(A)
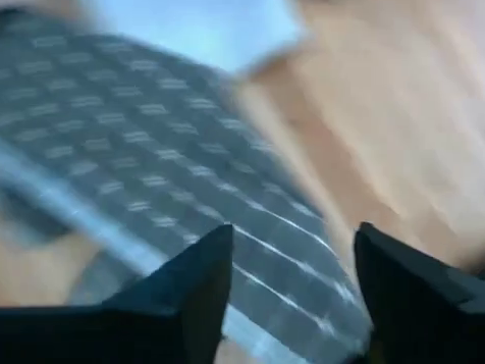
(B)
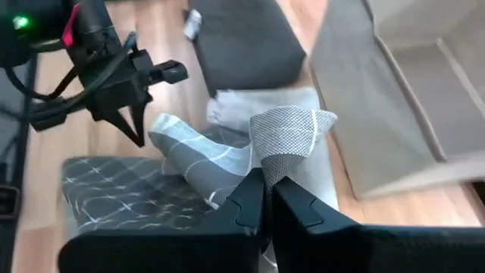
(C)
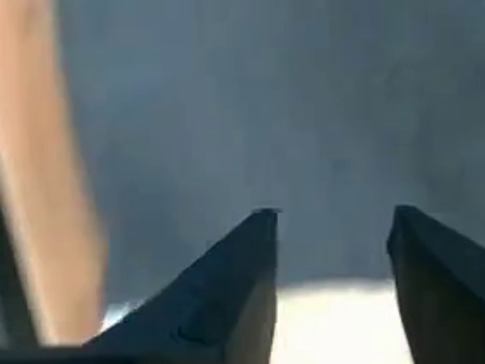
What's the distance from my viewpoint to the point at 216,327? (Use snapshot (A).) ~8.2 cm.
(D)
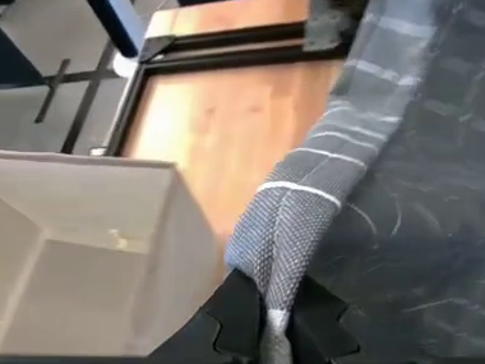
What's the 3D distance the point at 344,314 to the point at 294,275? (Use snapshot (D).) ~1.3 cm.
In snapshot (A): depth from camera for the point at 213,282 ~7.7 cm.
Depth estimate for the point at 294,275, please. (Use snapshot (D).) ~8.0 cm.
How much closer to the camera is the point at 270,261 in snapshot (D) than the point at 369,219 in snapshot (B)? 27.2 cm.
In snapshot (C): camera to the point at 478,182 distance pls ~13.3 cm.
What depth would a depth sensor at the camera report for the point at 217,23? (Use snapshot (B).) ~46.3 cm.
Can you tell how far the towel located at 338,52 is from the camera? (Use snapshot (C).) ~13.4 cm.
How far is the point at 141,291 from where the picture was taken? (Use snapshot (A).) ~6.3 cm.
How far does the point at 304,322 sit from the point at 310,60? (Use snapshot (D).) ~60.4 cm.
